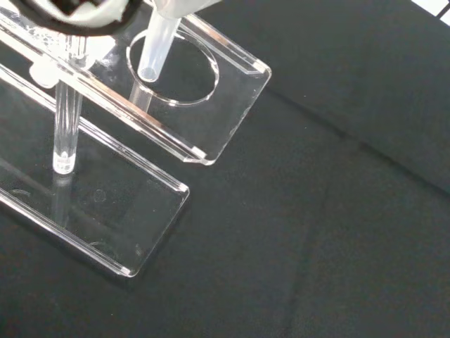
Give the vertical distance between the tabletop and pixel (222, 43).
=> Its height is 182 mm.
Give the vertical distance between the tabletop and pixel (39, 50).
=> It's 179 mm up.
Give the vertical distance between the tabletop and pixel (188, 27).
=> Its height is 181 mm.
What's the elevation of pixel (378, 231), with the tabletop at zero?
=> It's 0 mm up.
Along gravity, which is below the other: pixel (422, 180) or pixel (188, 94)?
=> It's pixel (422, 180).
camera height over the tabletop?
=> The camera is at 348 mm.
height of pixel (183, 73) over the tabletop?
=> Its height is 182 mm.
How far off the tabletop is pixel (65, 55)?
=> Its height is 181 mm.
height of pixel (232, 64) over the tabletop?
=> Its height is 183 mm.
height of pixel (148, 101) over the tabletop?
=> It's 182 mm up.
